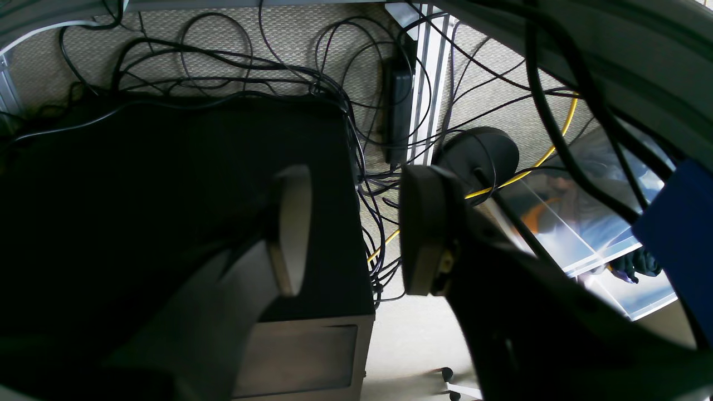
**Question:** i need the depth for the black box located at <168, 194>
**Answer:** approximately 371 mm

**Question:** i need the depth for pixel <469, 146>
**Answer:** approximately 723 mm

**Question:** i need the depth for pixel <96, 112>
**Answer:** approximately 517 mm

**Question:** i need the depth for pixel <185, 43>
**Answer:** approximately 535 mm

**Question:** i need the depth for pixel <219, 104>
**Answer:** approximately 553 mm

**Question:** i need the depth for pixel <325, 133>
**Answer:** approximately 485 mm

